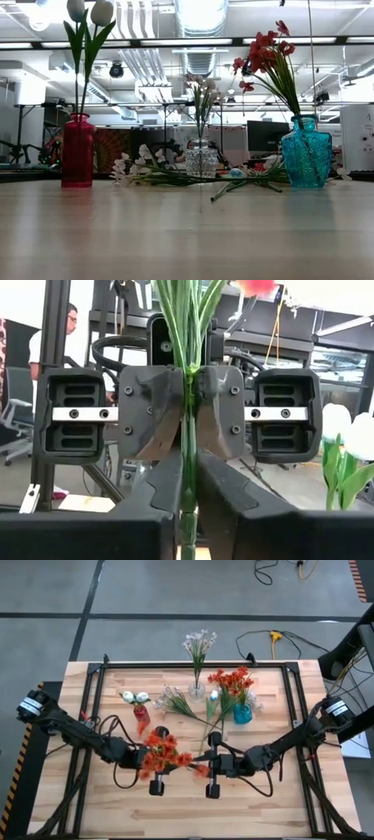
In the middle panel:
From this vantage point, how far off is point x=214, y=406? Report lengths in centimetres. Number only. 10.9
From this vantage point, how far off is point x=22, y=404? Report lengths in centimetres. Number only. 310.6
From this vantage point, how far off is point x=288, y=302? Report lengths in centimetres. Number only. 434.0
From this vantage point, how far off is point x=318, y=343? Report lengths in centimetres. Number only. 476.6
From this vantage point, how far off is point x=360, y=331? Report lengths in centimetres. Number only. 474.8
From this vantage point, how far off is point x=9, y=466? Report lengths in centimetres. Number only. 306.1
